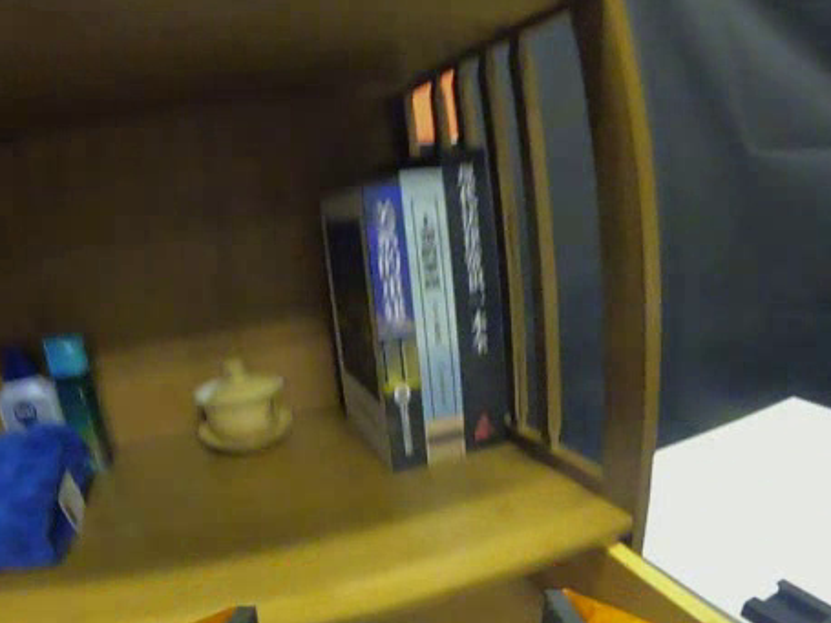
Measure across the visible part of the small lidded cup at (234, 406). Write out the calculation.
True size ≈ 8.6 cm
Opposite edges: (195, 411), (284, 400)
Apparent size = √((284 - 195)² + (411 - 400)²) = 90 px
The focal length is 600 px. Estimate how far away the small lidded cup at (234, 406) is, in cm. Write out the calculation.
Distance from the camera = focal length · true size / apparent size = 600 · 8.6 / 90 = 57.3 cm
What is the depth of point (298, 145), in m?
0.599
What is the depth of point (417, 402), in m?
0.473
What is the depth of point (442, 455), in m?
0.492
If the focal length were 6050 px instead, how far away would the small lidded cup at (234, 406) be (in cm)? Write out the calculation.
Distance from the camera = focal length · true size / apparent size = 6050 · 8.6 / 90 = 578.1 cm
